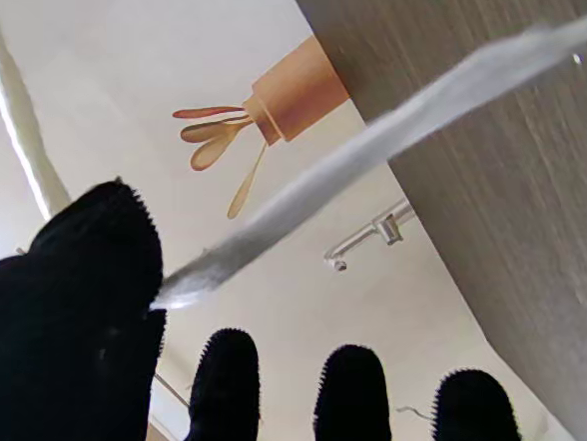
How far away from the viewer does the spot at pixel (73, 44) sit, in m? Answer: 0.378 meters.
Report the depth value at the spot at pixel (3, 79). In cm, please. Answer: 37.1 centimeters.
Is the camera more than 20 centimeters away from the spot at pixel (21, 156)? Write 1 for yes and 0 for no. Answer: 1
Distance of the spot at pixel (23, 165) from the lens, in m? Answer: 0.399 meters.
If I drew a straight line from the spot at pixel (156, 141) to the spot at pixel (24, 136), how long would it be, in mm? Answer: 104 millimeters.
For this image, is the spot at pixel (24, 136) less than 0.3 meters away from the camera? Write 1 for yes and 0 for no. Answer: 0
